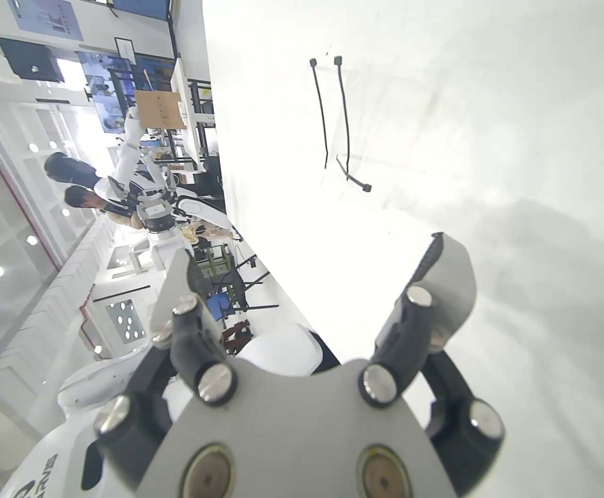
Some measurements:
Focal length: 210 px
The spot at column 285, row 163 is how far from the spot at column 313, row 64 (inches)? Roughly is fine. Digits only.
5
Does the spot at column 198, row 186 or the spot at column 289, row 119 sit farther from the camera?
spot at column 198, row 186
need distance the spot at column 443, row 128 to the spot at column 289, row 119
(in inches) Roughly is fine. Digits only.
9
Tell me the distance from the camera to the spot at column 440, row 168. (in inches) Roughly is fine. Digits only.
5
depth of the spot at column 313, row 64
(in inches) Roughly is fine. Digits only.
9
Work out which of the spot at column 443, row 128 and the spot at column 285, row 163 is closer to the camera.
spot at column 443, row 128
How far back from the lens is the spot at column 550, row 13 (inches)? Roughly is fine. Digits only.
3
